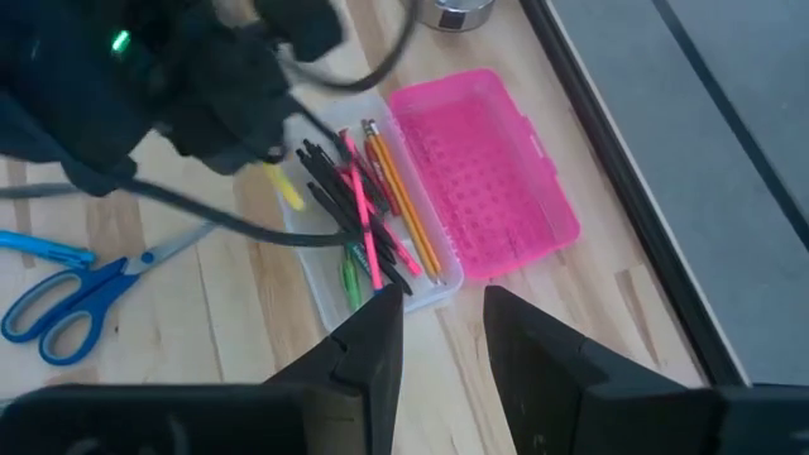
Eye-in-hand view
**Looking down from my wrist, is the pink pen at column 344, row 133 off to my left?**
yes

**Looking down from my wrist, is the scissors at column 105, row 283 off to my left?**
yes

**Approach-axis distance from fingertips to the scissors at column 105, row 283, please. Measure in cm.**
22 cm

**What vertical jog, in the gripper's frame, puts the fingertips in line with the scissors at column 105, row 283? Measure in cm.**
down by 11 cm

